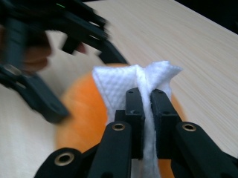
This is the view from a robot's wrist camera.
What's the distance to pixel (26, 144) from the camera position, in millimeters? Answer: approx. 208 millimeters
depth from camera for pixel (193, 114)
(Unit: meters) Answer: approx. 0.250 meters
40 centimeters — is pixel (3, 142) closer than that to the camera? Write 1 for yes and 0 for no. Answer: 1
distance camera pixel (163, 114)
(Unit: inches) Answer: approx. 2.9 inches
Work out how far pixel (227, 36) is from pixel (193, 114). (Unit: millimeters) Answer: approx. 324 millimeters
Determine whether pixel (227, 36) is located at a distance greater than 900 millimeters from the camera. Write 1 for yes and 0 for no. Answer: 0
